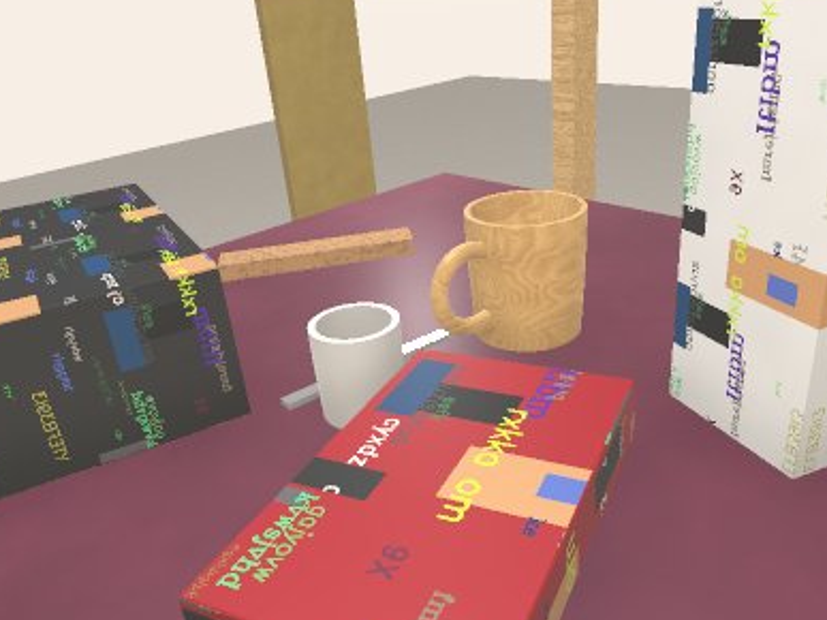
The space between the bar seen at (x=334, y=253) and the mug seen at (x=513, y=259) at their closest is 13 centimetres.
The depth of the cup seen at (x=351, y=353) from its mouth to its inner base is 5 centimetres.
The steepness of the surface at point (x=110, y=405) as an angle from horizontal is 90 deg.
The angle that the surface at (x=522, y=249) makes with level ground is 89 deg.
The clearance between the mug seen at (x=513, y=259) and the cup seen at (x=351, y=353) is 3 centimetres.
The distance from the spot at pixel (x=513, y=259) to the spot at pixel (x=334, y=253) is 22 centimetres.
